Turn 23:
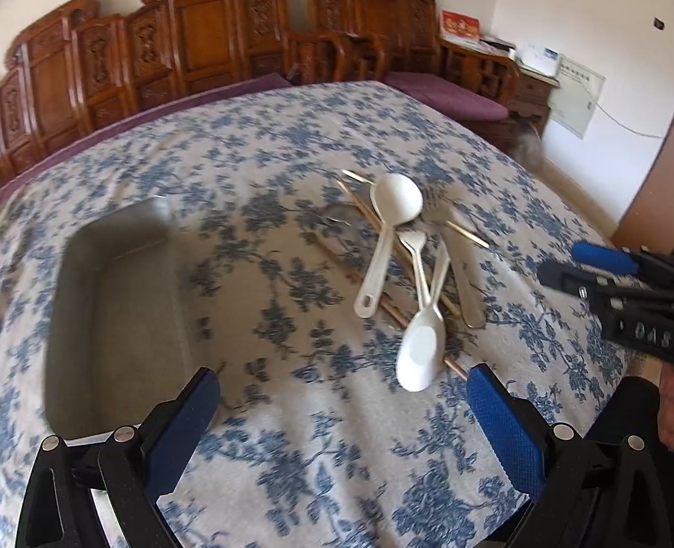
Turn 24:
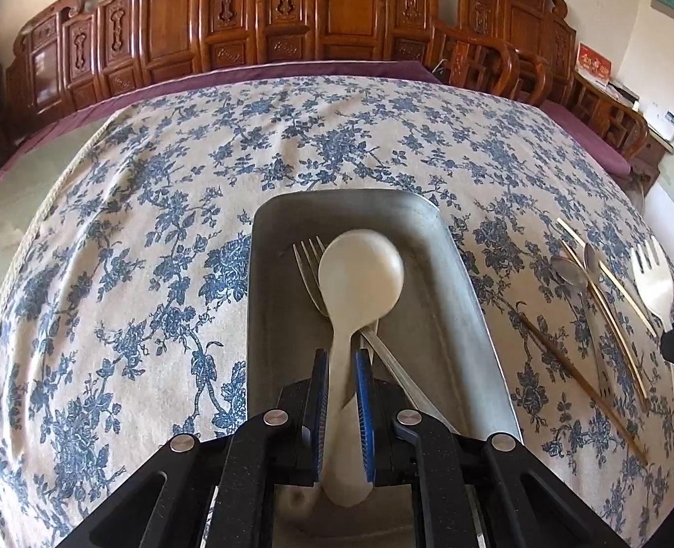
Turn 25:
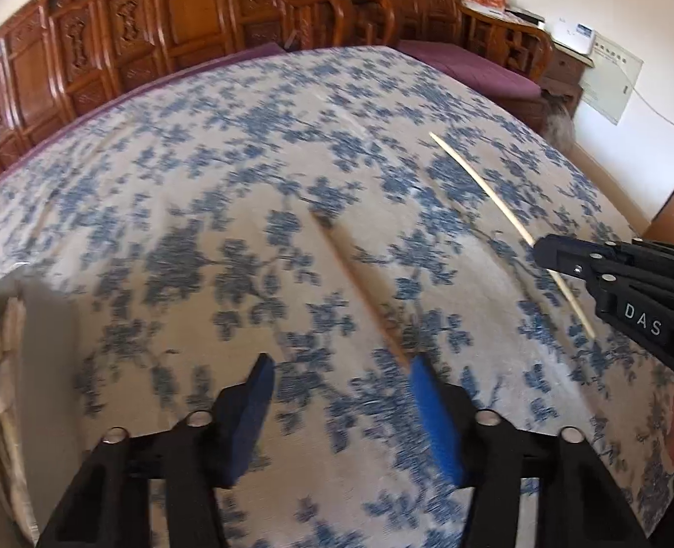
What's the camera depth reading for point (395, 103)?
32.1cm
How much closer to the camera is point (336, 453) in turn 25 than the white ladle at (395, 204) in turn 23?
18.6cm
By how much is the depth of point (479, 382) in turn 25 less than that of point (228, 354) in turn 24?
4.3cm
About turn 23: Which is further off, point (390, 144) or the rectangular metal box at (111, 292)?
Point (390, 144)
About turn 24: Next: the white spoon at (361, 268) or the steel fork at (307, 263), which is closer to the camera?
The white spoon
